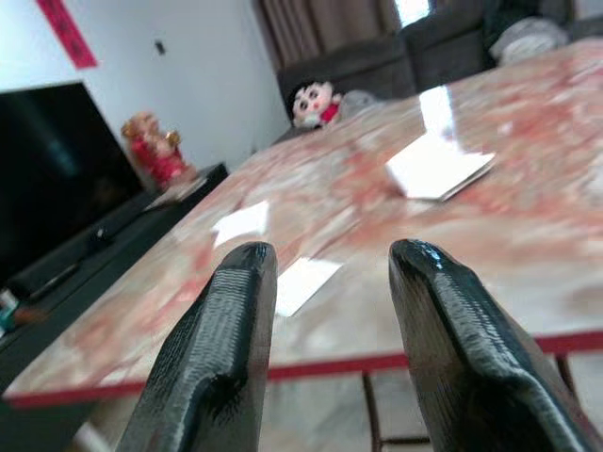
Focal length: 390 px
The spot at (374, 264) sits 34.9 cm from the camera.
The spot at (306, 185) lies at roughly 63.5 cm from the camera.
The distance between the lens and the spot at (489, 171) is 42.6 cm.
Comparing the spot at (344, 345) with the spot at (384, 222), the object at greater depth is the spot at (384, 222).
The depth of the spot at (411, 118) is 77.5 cm.
